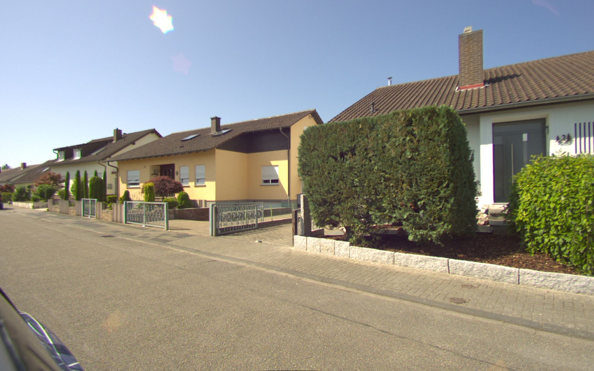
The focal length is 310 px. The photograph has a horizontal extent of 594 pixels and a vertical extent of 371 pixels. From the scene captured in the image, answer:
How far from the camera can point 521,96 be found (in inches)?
344

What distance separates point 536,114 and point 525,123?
41 centimetres

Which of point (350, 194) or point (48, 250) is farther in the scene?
point (48, 250)

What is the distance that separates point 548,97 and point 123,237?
13.6 m

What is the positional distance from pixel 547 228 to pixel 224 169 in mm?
17507

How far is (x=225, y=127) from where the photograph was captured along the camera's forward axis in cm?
2547

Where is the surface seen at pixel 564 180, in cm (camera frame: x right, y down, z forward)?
(435, -6, 493)

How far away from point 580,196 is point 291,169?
53.1ft

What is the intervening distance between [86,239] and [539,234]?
12320mm

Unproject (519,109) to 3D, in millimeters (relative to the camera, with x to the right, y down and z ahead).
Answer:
(6475, -2089, 8800)

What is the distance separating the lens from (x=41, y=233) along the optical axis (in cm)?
1185

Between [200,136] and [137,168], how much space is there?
211 inches

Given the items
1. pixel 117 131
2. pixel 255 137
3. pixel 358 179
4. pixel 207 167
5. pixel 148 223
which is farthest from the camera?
pixel 117 131

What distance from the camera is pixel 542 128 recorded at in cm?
913

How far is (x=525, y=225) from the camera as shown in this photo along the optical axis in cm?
556

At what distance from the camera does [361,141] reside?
661 cm

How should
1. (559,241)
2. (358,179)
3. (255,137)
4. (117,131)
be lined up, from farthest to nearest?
(117,131) > (255,137) > (358,179) > (559,241)

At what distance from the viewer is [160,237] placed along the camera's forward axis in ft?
33.7

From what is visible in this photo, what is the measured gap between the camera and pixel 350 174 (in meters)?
6.63

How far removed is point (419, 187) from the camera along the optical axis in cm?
574

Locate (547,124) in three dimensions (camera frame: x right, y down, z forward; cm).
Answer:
(747, -172, 904)

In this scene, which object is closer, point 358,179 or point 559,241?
point 559,241

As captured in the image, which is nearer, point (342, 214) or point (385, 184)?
point (385, 184)
